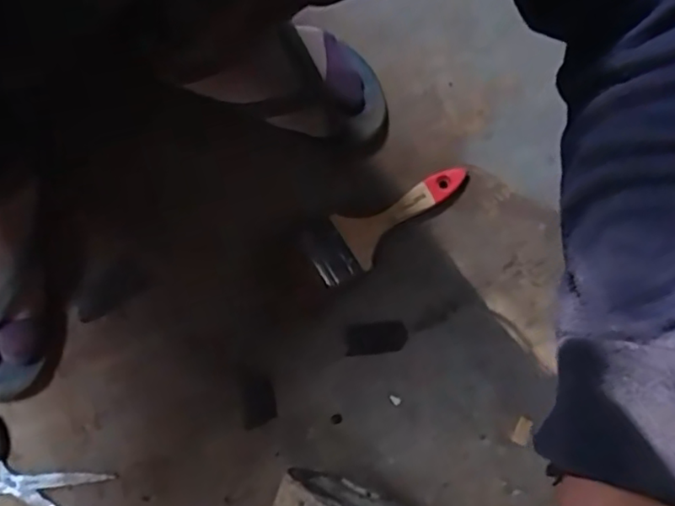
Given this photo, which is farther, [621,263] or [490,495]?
[490,495]

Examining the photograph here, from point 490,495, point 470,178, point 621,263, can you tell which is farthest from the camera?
point 470,178

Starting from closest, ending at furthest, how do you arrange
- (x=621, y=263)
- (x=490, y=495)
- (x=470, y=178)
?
(x=621, y=263) → (x=490, y=495) → (x=470, y=178)

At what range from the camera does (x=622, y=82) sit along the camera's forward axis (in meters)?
0.225

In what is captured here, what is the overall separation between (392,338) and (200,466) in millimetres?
189

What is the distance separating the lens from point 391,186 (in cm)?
58.2

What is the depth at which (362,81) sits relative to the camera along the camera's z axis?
591mm

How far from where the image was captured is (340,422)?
1.750ft

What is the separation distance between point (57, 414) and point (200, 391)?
0.119 m

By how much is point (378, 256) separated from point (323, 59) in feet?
0.623

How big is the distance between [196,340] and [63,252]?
136mm

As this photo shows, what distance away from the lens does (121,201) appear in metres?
0.559

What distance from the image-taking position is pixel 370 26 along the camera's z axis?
59.9 cm

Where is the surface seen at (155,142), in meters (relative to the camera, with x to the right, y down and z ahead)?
(-0.155, -0.095, 0.549)

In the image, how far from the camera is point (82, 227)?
1.826 feet

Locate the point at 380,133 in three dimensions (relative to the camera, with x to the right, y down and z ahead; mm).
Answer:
(42, -114, 597)

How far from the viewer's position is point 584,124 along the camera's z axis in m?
0.245

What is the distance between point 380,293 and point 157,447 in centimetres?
22.4

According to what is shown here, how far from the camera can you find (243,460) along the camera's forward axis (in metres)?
0.533

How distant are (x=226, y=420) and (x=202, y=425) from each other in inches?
0.77

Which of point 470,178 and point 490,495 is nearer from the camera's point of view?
point 490,495

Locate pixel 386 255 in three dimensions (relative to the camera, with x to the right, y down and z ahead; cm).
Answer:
(4.4, 0.2, 55.8)

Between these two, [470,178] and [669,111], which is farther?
[470,178]
